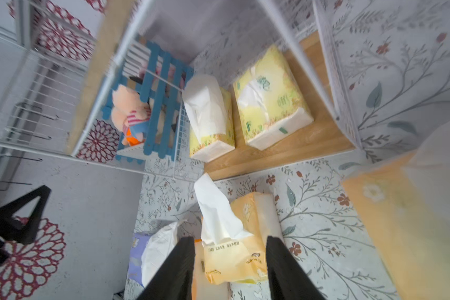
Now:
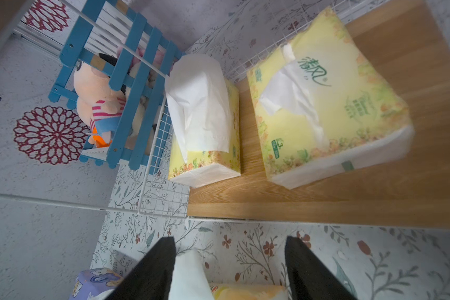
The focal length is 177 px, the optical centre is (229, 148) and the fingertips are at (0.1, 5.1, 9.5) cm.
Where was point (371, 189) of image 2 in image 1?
[299, 142]
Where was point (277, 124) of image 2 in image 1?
[247, 113]
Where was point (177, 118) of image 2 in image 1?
[192, 116]
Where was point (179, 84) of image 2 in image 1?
[191, 94]
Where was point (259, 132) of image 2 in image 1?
[240, 119]
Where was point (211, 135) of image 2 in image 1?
[214, 124]
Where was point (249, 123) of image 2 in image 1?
[237, 115]
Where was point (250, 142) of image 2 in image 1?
[239, 127]
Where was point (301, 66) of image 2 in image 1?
[257, 81]
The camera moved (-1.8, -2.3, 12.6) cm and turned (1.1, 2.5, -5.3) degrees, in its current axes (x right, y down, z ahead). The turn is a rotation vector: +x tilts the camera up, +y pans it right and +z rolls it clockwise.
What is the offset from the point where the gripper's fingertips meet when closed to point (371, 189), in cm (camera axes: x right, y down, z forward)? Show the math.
Same point in image 1: (299, 142)
Lens distortion: small
With the camera's turn undone = (299, 142) rotated by (-1.1, -2.5, 5.3) degrees = (290, 151)
Shift in x = 290 - 371 = -81 px
Pixels from centre = 290 - 229 = 61 px
Depth = (focal length · move right - pixels from centre · move ahead) / shift = (177 · (-1.8) - 61 · 12.6) / (-81) = (-318.6 - 768.6) / (-81) = -1087.2 / (-81) = 13.4 cm
Right of the camera = (x - centre x) · depth / focal length = (371 - 229) · 13.4 / 177 = 10.8 cm
Down from the camera = (y - centre y) · depth / focal length = (189 - 148) · 13.4 / 177 = 3.1 cm
Offset = (right, down, depth) - fingertips = (10.8, 3.1, 13.4) - (0.1, 5.1, 9.5) = (10.7, -2.0, 3.9) cm
Between the fingers? no
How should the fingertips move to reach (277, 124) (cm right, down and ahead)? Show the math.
Same point in image 1: (247, 113)
Lens distortion: small
With the camera's turn undone = (247, 113) rotated by (-1.1, -2.5, 5.3) degrees = (242, 118)
Shift in x = 242 - 277 = -35 px
Pixels from centre = 242 - 229 = 13 px
Depth = (focal length · move right - pixels from centre · move ahead) / shift = (177 · (-1.8) - 13 · 12.6) / (-35) = (-318.6 - 163.8) / (-35) = -482.4 / (-35) = 13.8 cm
Right of the camera ≈ 3.7 cm
Down from the camera ≈ -1.7 cm
Offset = (right, down, depth) - fingertips = (3.7, -1.7, 13.8) - (0.1, 5.1, 9.5) = (3.6, -6.8, 4.3) cm
Between the fingers? no
